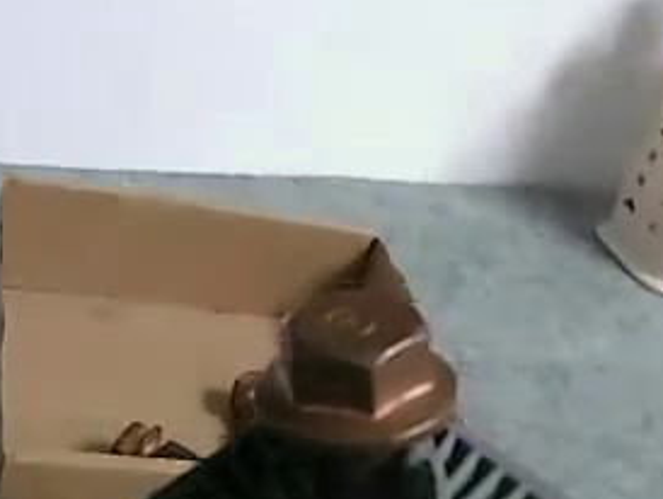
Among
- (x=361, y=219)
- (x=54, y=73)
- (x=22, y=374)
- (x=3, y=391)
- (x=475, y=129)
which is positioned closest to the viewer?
(x=3, y=391)

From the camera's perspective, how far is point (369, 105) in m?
0.596

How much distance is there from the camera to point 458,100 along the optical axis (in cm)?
62.2

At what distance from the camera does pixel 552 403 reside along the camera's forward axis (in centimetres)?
49.1

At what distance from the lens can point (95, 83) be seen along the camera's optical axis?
1.688ft

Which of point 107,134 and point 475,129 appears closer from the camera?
point 107,134

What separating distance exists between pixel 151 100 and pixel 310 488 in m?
0.438

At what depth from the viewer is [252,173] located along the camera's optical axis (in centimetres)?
58.6

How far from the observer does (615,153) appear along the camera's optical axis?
28.08 inches

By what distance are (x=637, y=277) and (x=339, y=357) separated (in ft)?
1.806

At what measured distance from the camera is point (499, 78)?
2.056 ft

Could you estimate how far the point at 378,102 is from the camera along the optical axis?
597 millimetres

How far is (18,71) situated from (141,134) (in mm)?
70

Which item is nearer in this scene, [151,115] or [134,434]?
[134,434]

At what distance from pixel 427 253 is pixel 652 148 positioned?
156mm

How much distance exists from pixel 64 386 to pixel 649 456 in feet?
0.835

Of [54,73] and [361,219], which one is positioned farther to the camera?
[361,219]

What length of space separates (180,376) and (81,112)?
0.160m

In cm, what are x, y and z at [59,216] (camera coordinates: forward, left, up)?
(42.2, 10.3, 1.2)

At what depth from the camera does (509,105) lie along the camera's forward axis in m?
0.644

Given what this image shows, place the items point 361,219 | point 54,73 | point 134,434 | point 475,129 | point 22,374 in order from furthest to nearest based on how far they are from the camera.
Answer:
point 475,129
point 361,219
point 54,73
point 22,374
point 134,434

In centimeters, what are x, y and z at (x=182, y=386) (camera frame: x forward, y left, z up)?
(42.0, 5.7, -5.2)

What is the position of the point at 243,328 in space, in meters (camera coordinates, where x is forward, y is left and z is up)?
(0.463, 0.037, -0.033)
